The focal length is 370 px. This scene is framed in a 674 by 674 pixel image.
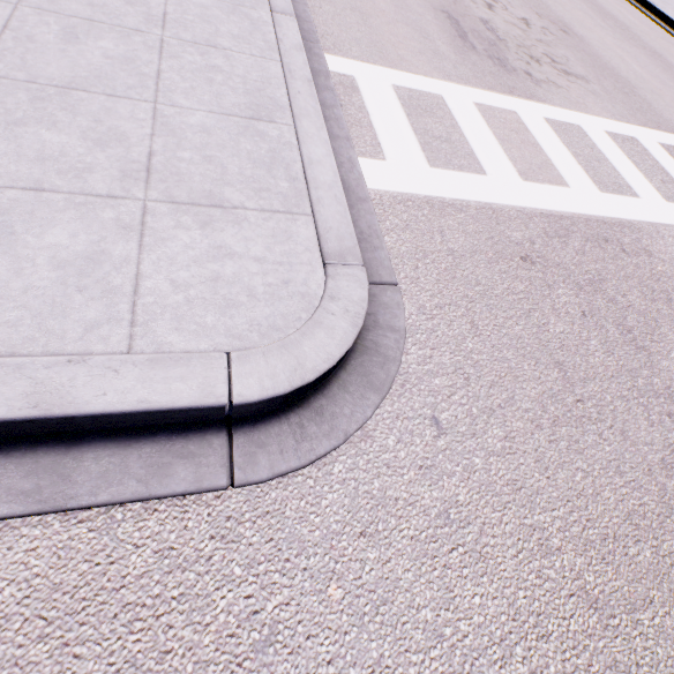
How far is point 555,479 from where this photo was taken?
2.70m

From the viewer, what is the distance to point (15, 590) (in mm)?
1621

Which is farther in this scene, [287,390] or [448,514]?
[448,514]

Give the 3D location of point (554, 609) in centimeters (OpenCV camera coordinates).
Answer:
(130, 163, 223)

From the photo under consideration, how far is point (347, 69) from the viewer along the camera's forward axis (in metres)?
5.19

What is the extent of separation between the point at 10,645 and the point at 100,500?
603mm

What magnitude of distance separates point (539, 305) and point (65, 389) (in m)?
3.87

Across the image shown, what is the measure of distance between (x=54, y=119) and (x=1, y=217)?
3.56 ft

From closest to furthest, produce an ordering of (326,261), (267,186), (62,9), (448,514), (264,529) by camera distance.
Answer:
(264,529)
(448,514)
(326,261)
(267,186)
(62,9)

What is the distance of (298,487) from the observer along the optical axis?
2177 millimetres

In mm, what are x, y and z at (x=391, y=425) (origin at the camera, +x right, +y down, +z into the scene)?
(374, 609, 2557)

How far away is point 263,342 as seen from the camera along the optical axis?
7.58ft

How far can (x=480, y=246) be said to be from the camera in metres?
3.91

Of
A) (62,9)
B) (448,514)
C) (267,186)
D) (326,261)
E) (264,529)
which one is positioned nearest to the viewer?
(264,529)

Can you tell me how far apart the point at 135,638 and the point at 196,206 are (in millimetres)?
2591

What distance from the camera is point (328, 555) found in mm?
2039

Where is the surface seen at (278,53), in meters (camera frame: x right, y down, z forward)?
(-0.69, -3.32, 4.32)

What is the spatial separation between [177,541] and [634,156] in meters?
8.55

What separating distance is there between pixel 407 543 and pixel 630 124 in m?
9.08

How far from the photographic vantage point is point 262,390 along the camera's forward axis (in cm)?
212

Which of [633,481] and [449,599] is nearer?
[449,599]

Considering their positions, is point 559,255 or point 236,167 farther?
point 559,255

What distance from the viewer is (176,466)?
1.99m
